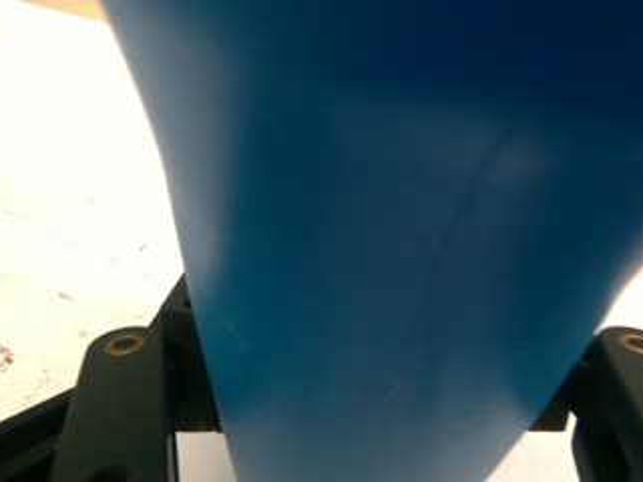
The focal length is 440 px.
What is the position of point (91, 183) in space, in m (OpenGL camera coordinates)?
(-0.127, 0.032, -0.237)

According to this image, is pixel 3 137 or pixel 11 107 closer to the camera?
pixel 3 137

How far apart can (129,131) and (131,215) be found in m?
0.079

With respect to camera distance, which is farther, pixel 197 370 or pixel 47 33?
pixel 47 33

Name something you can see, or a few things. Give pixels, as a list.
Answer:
- bottle (408,250)

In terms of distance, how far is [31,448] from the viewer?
0.209 feet

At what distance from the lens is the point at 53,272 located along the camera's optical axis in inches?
7.68

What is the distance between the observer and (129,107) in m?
0.292

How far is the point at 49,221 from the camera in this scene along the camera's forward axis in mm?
216

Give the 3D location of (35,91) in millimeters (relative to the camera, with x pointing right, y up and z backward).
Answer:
(-203, 106, -301)

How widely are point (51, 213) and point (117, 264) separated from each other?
5.5 cm

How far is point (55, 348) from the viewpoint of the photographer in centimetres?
16.9

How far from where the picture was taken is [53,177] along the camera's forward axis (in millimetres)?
240

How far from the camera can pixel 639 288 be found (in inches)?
8.03

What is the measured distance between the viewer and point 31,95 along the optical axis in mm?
297

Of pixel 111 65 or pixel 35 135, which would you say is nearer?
pixel 35 135

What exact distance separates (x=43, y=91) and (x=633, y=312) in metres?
0.377

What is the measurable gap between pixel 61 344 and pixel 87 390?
0.434ft
